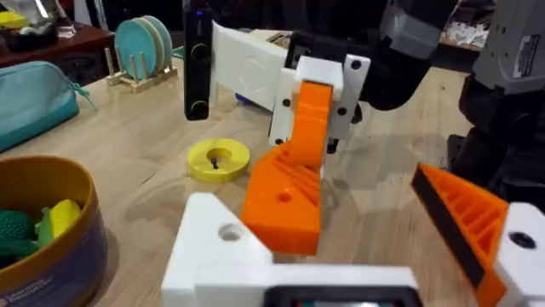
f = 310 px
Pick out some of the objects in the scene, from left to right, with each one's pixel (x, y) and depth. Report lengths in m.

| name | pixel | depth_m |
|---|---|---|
| green toy vegetable | [20, 249] | 0.248 |
| teal pouch | [36, 97] | 0.484 |
| yellow toy vegetable | [62, 216] | 0.277 |
| orange round container | [67, 271] | 0.236 |
| teal plate | [130, 37] | 0.631 |
| teal plate | [166, 37] | 0.644 |
| yellow tape roll | [212, 160] | 0.432 |

